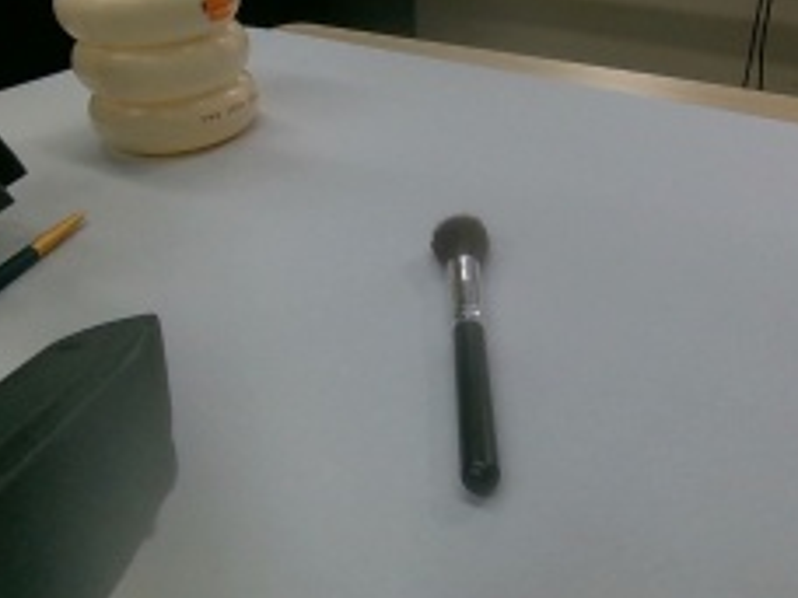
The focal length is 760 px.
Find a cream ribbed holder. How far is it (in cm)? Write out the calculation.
Pixel: (145, 8)
Endpoints: (71, 69), (247, 40)
Apparent size = sqrt((247 - 71)**2 + (69 - 40)**2) = 178 px
True size ~ 10.0 cm
Depth = focal length * true size / apparent size = 760 * 10.0 / 178 = 42.7 cm
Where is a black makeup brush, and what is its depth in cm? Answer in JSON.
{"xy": [460, 239], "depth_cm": 32.2}
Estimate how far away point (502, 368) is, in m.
0.272
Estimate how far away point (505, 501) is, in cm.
22.2
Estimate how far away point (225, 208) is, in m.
0.391
